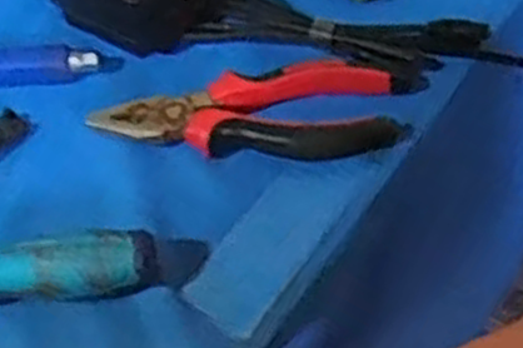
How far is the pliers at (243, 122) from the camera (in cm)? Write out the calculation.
Edge pixels: (85, 122), (403, 124)
Actual span across the line of sight: about 16.8 cm
Span in pixels = sqrt((403 - 85)^2 + (124 - 122)^2) = 318 px
Focal length: about 940 px
Distance = focal length * actual span / span in pixels = 940 * 16.8 / 318 = 49.7 cm
